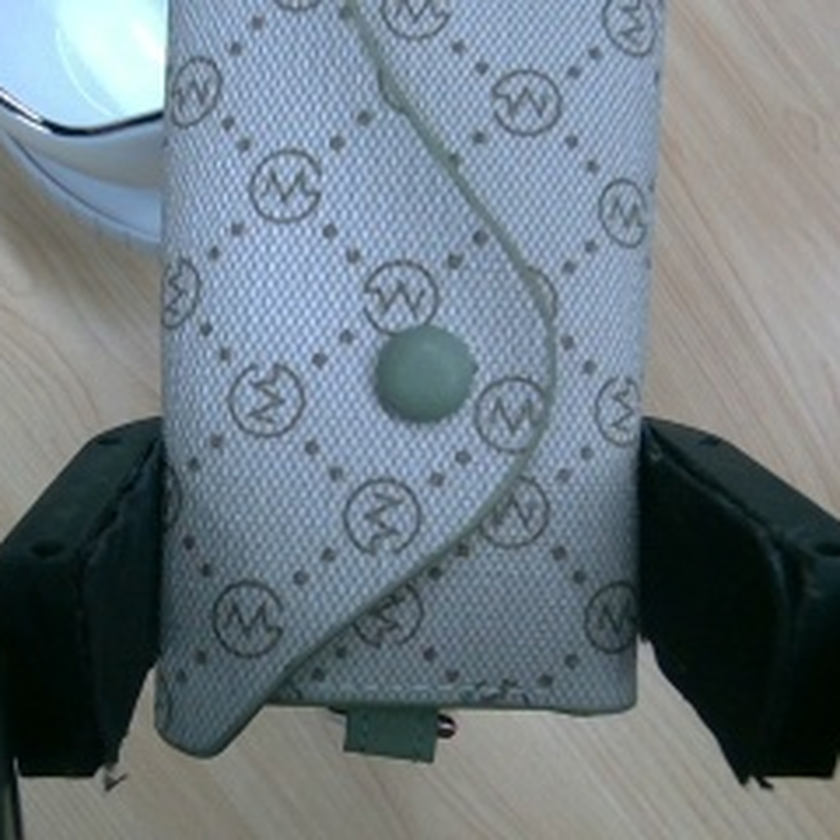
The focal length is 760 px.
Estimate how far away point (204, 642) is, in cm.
8.6
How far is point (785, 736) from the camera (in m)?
0.07
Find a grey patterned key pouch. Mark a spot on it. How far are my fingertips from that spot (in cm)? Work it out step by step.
Where the fingertips would meet: pixel (394, 463), depth ≈ 11.2 cm
Grey patterned key pouch: pixel (411, 138), depth ≈ 8.4 cm
Forward = object depth - fingertip depth = 8.4 - 11.2 = -2.8 cm
Right of the fingertips ≈ 0.0 cm
Down from the fingertips ≈ -3.7 cm
Distance = sqrt(forward^2 + right^2 + down^2) = sqrt((-2.8)^2 + 0.0^2 + (-3.7)^2) = 4.6 cm
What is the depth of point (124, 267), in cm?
25.0
